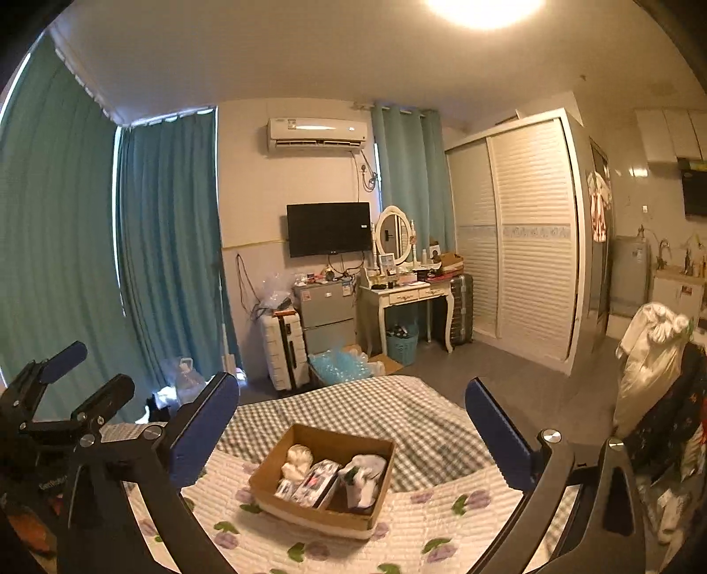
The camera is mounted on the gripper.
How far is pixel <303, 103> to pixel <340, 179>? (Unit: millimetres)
847 millimetres
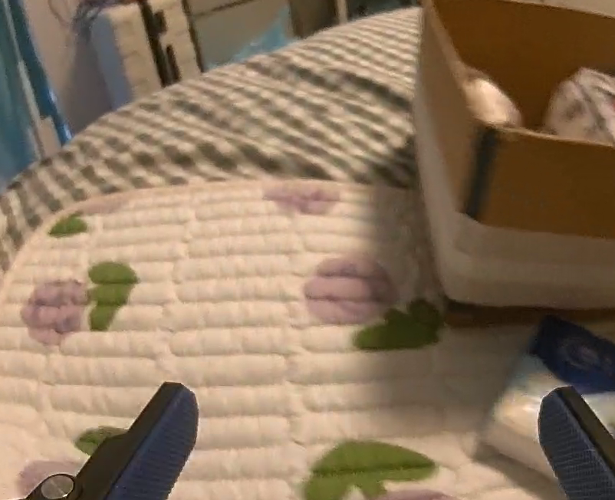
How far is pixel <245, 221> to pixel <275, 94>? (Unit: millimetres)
175 millimetres
